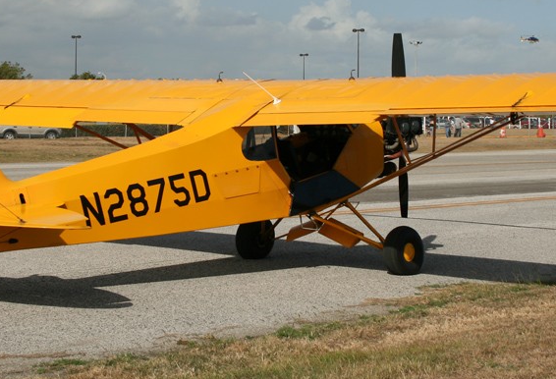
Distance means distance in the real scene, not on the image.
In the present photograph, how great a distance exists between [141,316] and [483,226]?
30.9 feet

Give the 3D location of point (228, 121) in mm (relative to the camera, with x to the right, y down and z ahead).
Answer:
(-623, -860, 11915)

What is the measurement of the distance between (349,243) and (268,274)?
115 centimetres

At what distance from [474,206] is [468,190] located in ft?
13.2

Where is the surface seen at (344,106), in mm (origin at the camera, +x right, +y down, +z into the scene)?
(824, -1031, 11706)

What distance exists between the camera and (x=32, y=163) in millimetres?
35165

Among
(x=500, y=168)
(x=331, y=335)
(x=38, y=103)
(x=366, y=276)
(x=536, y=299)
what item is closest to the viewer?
(x=331, y=335)

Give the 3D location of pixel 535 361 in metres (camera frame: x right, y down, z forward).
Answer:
(2.04, 1.36, 7.50)

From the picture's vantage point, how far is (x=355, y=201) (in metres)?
22.1

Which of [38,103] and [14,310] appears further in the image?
[38,103]

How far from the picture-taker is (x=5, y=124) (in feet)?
47.3

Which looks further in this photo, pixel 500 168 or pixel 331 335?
pixel 500 168

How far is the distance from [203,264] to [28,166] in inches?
841

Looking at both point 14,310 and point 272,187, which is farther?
point 272,187

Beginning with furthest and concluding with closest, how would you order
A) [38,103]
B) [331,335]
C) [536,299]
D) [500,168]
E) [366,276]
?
[500,168] > [38,103] > [366,276] > [536,299] > [331,335]

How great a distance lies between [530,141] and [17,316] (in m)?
52.5

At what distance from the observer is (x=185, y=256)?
1385 centimetres

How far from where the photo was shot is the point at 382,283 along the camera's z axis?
39.5 ft

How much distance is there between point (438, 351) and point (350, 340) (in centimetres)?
104

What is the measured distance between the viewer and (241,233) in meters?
13.8

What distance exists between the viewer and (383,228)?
55.8 ft

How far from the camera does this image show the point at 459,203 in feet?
71.2

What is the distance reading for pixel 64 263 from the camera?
12.9 m
